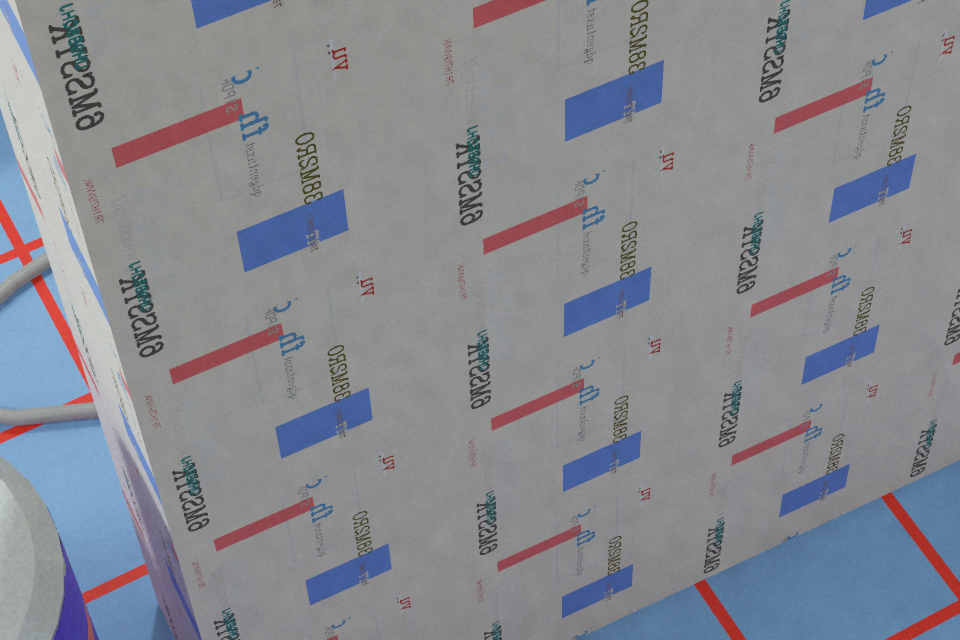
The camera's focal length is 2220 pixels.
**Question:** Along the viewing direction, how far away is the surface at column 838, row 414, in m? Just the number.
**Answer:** 0.458

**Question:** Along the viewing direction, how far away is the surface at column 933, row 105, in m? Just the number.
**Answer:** 0.382

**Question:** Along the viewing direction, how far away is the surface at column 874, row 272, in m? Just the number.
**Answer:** 0.418

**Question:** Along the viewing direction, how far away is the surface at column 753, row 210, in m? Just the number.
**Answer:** 0.381

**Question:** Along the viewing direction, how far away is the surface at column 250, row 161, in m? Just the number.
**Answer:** 0.308

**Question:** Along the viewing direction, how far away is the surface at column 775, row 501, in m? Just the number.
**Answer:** 0.476

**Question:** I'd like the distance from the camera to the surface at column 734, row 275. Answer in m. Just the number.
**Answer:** 0.395

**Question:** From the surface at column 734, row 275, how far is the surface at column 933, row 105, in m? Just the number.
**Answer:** 0.046

